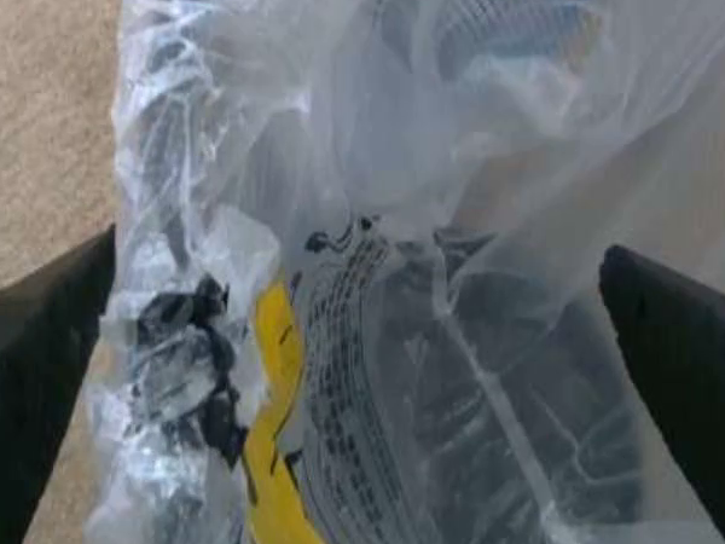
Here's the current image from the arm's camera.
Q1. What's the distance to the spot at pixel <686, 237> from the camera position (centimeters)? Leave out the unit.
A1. 22.9

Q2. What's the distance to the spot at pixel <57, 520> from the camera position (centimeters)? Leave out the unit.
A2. 27.2

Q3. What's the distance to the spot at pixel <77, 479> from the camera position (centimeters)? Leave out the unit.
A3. 28.3

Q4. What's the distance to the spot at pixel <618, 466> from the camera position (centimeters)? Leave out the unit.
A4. 29.0

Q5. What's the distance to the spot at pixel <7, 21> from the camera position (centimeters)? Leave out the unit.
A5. 32.9

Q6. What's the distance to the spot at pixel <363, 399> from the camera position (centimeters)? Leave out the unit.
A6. 28.1

